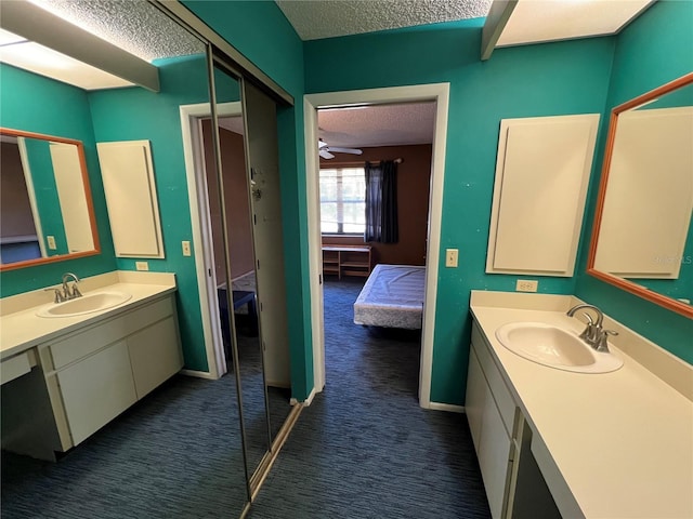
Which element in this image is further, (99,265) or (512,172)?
(512,172)

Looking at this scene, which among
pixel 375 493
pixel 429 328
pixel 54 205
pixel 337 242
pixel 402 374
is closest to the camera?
pixel 54 205

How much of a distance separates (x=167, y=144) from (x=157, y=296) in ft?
1.95

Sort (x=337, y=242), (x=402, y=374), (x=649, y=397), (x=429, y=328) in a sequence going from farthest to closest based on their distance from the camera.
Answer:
(x=337, y=242) → (x=402, y=374) → (x=429, y=328) → (x=649, y=397)

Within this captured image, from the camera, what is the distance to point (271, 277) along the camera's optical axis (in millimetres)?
2072

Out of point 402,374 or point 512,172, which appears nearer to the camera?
point 512,172

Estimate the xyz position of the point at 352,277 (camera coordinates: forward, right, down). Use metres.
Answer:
(5.79, 0.12, 0.37)

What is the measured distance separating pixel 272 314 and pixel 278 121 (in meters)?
1.33

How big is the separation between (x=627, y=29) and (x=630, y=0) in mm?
226

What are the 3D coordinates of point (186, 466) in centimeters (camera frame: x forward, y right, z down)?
(134, -77, 100)

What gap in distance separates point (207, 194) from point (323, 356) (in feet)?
5.21

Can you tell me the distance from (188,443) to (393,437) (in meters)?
1.22

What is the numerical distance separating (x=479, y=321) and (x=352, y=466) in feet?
3.70

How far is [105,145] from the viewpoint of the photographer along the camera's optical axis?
0.86 metres

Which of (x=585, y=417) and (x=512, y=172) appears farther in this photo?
(x=512, y=172)

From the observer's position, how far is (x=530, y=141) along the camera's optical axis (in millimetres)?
1576

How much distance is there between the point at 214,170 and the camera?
3.79 ft

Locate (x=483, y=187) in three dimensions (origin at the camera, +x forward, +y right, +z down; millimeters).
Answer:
(1695, 834, -438)

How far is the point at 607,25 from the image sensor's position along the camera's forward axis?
1.36 metres

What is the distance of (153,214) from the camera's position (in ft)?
3.32

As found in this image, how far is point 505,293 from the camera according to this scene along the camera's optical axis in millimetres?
1776

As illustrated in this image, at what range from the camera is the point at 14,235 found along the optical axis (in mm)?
660

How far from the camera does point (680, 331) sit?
39.9 inches
